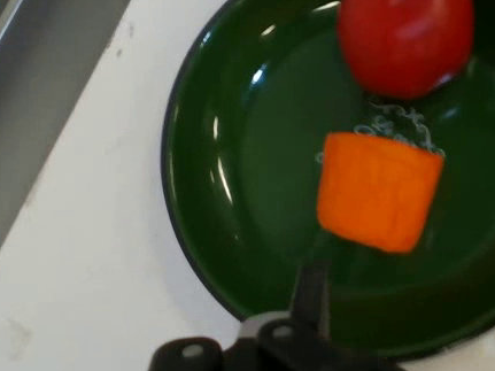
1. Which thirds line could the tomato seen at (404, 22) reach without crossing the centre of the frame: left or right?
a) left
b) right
b
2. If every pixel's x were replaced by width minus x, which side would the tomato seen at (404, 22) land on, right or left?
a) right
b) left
b
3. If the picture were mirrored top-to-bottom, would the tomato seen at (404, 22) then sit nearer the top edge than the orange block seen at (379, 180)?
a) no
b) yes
a
